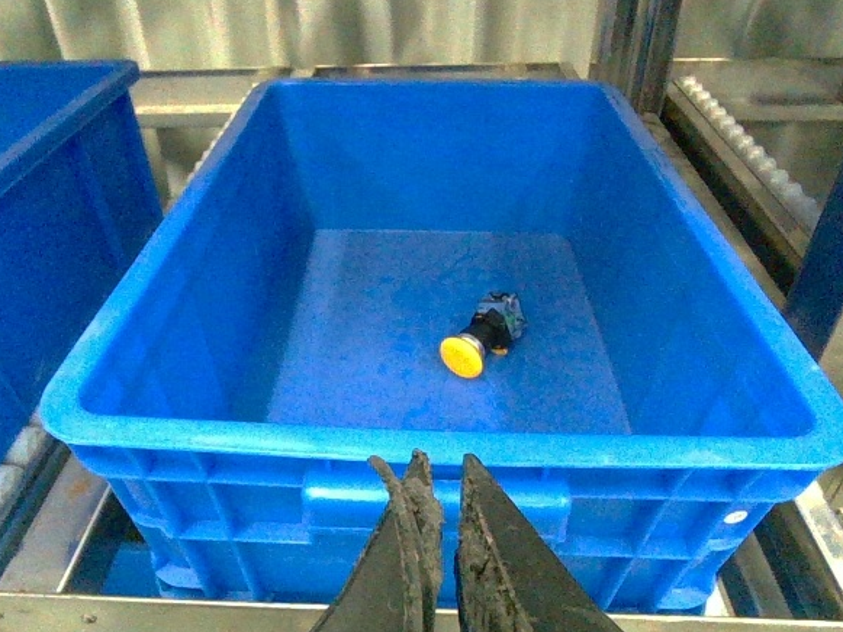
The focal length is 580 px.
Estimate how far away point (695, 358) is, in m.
0.334
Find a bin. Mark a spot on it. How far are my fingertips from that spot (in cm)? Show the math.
Where the fingertips would meet: at (444, 474), depth ≈ 10.0 cm
Bin: at (198, 442), depth ≈ 22.1 cm
Ahead = object depth - fingertip depth = 22.1 - 10.0 = 12.1 cm
Right of the fingertips ≈ -8.5 cm
Down from the fingertips ≈ 1.5 cm
Total distance = √(ahead² + right² + down²) = √(12.1² + (-8.5)² + 1.5²) = 14.9 cm
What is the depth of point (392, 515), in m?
0.081
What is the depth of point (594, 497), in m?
0.234
